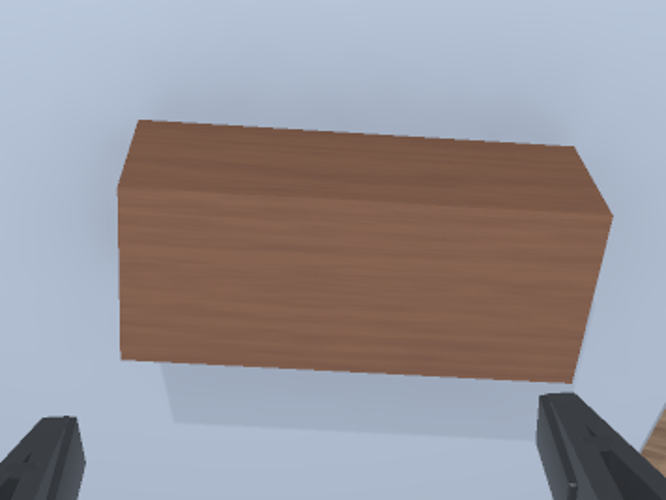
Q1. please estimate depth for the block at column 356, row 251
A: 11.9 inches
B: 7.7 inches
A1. B

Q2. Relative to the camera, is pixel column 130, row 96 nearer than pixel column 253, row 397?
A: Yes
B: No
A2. A

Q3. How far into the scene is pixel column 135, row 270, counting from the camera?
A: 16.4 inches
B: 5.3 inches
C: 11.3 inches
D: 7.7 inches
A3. D

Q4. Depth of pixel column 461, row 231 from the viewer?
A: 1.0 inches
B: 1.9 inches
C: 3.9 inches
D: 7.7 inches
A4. D

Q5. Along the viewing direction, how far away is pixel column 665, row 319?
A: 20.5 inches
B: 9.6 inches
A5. B

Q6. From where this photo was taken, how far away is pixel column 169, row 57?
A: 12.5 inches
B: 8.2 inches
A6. B

